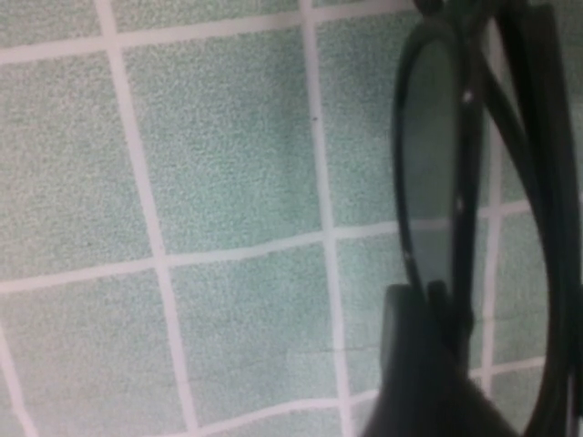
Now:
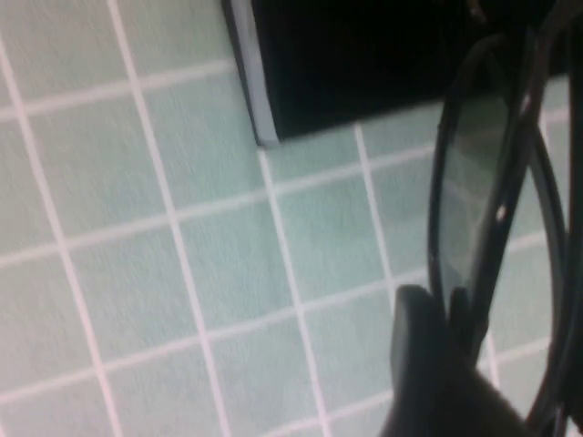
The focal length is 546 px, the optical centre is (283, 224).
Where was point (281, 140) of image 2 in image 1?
out of view
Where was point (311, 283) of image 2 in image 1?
[355, 193]
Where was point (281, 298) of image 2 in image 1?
[298, 212]
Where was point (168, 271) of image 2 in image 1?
[99, 144]
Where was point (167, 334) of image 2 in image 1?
[96, 252]
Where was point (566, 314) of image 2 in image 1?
on the gripper
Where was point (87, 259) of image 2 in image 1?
out of view
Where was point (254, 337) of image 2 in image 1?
[247, 271]
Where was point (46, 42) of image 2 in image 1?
out of view
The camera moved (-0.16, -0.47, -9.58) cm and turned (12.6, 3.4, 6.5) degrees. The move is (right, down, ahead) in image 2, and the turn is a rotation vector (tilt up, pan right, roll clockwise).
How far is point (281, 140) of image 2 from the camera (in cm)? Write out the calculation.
Same point in image 1: out of view, so can't triangulate
Depth ~ 18.9 cm
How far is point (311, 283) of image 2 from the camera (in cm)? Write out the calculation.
Same point in image 1: (355, 193)
Lens distortion: small
Corrected for the turn = (355, 193) rotated by (-12.6, -3.4, -6.5) degrees = (326, 307)
Parallax in y = 307 - 283 = 24 px
Pixels from centre = 307 - 224 = 83 px
Depth = (focal length * move down - pixels from centre * move ahead) / parallax = (546 * (-0.47) - 83 * (-9.58)) / 24 = (-256.62 - (-795.14)) / 24 = 538.52 / 24 = 22.4 cm
